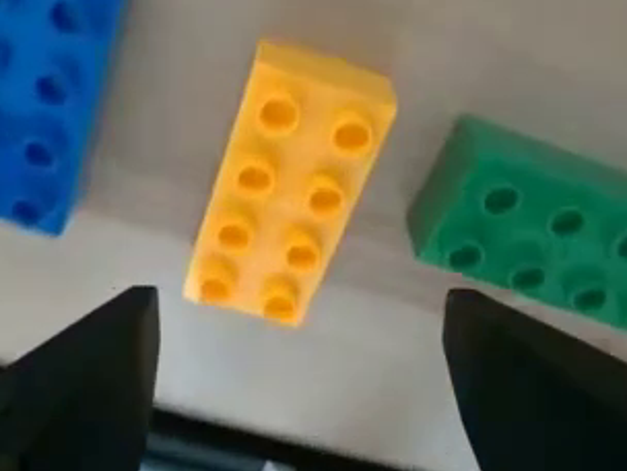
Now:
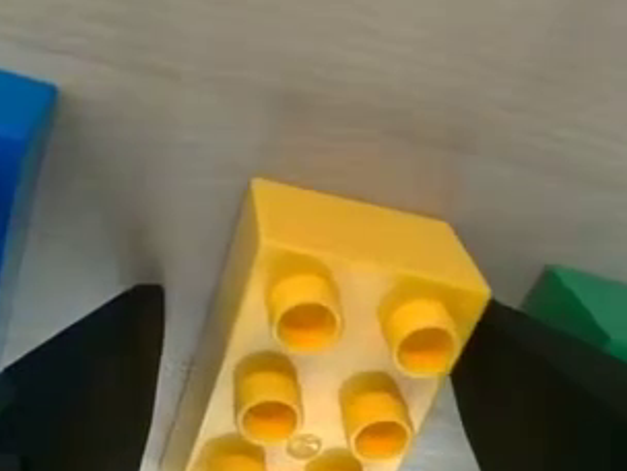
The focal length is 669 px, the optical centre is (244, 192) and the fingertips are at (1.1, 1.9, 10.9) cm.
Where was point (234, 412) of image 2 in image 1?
[229, 178]
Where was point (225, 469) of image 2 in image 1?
[226, 214]
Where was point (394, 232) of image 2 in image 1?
[349, 74]
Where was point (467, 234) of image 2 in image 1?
[400, 84]
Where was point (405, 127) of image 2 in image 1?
[361, 7]
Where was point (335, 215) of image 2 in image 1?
[310, 61]
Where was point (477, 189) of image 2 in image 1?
[412, 53]
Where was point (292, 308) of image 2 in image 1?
[267, 104]
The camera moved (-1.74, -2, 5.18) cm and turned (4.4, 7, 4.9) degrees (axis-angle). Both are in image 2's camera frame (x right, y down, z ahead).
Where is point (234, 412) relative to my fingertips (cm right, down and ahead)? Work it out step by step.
Same point in image 1: (229, 178)
Lens distortion: small
Without the rotation = (229, 178) rotated by (-4.4, -7, -4.9) degrees = (148, 234)
Shift in y = 234 − 412 = -178 px
Pixels from centre = 234 − 192 = 42 px
Depth = (focal length × move down − pixels from centre × move ahead) / shift = (669 × (-2) − 42 × 5.18) / (-178) = (-1338 − 217.56) / (-178) = -1555.56 / (-178) = 8.7 cm
Right of the camera = (x − centre x) × depth / focal length = (234 − 244) × 8.7 / 669 = -0.1 cm
Down from the camera = (y − centre y) × depth / focal length = (412 − 192) × 8.7 / 669 = 2.9 cm
From the fingertips = (right, down, depth) − fingertips = (-0.1, 2.9, 8.7) − (1.1, 1.9, 10.9) = (-1.2, 1.0, -2.2) cm
Between the fingers? yes
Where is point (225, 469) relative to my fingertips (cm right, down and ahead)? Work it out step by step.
Same point in image 1: (226, 214)
Lens distortion: small
Without the rotation = (226, 214) rotated by (-4.4, -7, -4.9) degrees = (147, 271)
Shift in y = 271 − 469 = -198 px
Pixels from centre = 271 − 192 = 79 px
Depth = (focal length × move down − pixels from centre × move ahead) / shift = (669 × (-2) − 79 × 5.18) / (-198) = (-1338 − 409.22) / (-198) = -1747.22 / (-198) = 8.8 cm
Right of the camera = (x − centre x) × depth / focal length = (225 − 244) × 8.8 / 669 = -0.2 cm
Down from the camera = (y − centre y) × depth / focal length = (469 − 192) × 8.8 / 669 = 3.6 cm
From the fingertips = (right, down, depth) − fingertips = (-0.2, 3.6, 8.8) − (1.1, 1.9, 10.9) = (-1.3, 1.7, -2.1) cm
Between the fingers? maybe
